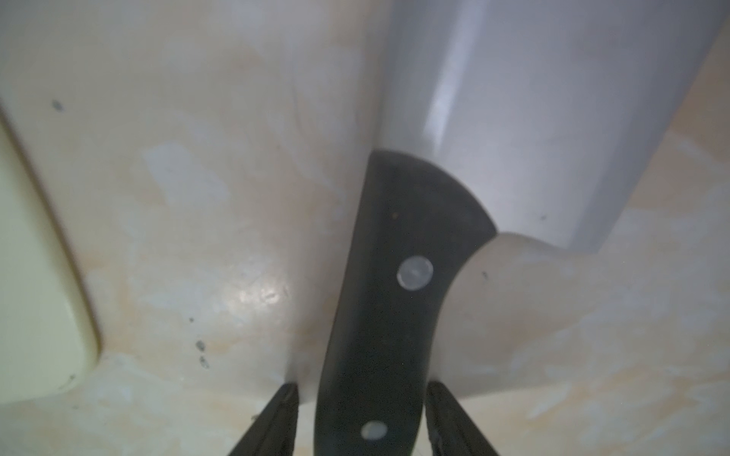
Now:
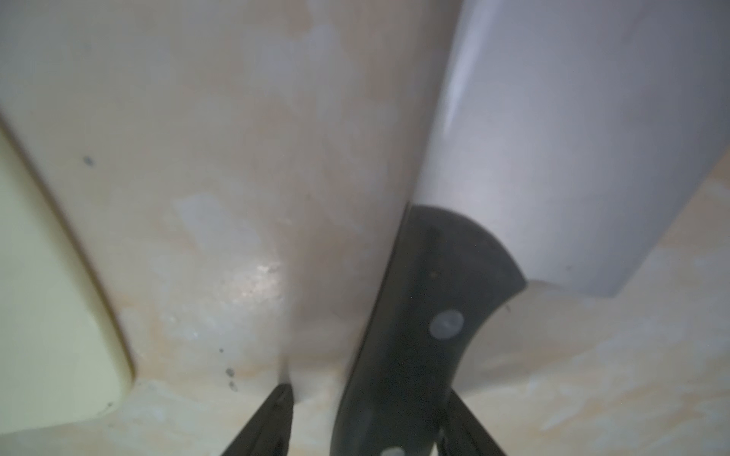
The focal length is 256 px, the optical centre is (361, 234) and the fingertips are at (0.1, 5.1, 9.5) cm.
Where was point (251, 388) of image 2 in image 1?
[224, 365]
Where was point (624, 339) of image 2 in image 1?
[610, 312]
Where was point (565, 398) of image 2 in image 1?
[551, 381]
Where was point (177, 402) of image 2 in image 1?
[145, 380]
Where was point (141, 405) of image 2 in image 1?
[107, 383]
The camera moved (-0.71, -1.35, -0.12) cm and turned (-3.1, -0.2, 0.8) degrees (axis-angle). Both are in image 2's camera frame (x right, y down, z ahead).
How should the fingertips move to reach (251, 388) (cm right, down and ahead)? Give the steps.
Same point in image 1: (224, 365)
Lens distortion: small
Without the rotation = (224, 365) rotated by (3.1, 0.2, -0.8) degrees = (230, 350)
Shift in y = 350 − 388 = -38 px
Pixels from centre = 350 − 234 = 116 px
Depth = (focal length × move down − pixels from centre × move ahead) ÷ shift = (256 × (-1.35) − 116 × (-0.12)) ÷ (-38) = (-345.6 − (-13.92)) ÷ (-38) = -331.68 ÷ (-38) = 8.7 cm
Right of the camera ≈ -3.7 cm
Down from the camera ≈ 4.9 cm
From the fingertips = (right, down, depth) − fingertips = (-3.7, 4.9, 8.7) − (0.1, 5.1, 9.5) = (-3.8, -0.2, -0.8) cm
Between the fingers? maybe
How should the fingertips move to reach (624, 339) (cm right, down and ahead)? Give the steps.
Same point in image 1: (610, 312)
Lens distortion: small
Without the rotation = (610, 312) rotated by (3.1, 0.2, -0.8) degrees = (609, 294)
Shift in y = 294 − 339 = -45 px
Pixels from centre = 294 − 234 = 60 px
Depth = (focal length × move down − pixels from centre × move ahead) ÷ shift = (256 × (-1.35) − 60 × (-0.12)) ÷ (-45) = (-345.6 − (-7.2)) ÷ (-45) = -338.4 ÷ (-45) = 7.5 cm
Right of the camera ≈ 7.8 cm
Down from the camera ≈ 2.9 cm
From the fingertips = (right, down, depth) − fingertips = (7.8, 2.9, 7.5) − (0.1, 5.1, 9.5) = (7.7, -2.2, -2.0) cm
Between the fingers? no
